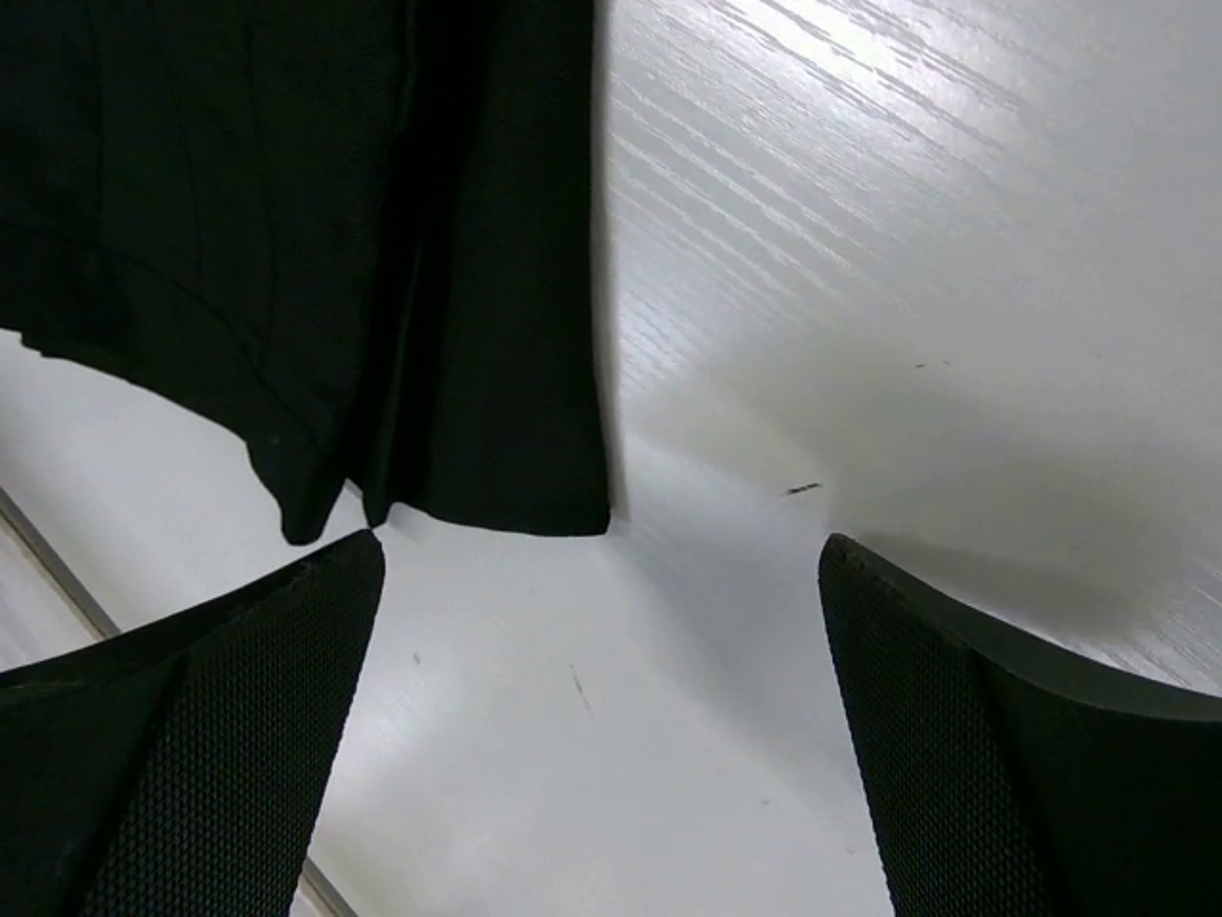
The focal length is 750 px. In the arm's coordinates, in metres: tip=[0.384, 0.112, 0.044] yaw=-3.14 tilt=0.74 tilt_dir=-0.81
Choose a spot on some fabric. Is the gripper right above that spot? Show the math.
Fabric: pixel (298, 218)
Spot straight below the gripper: (669, 499)
Gap right in the image ≈ -0.099 m
Gap up in the image ≈ 0.059 m
Image right, in the arm's axes = (cos(yaw), sin(yaw)) = (cos(-3.14), sin(-3.14)) = (-1.000, -0.002)
Image up, in the arm's axes = (-sin(yaw), cos(yaw)) = (0.002, -1.000)
Move = gap right × image right + gap up × image up = -0.099 × (-1.000, -0.002) + 0.059 × (0.002, -1.000) = (0.099, -0.059) m
New position = tip + move = (0.384, 0.112) + (0.099, -0.059) = (0.483, 0.053) m
Distance to move = √(0.099² + (-0.059)²) = 0.115 m
Lined up (within 0.02 m)? 0.115 ≥ 0.02, so no
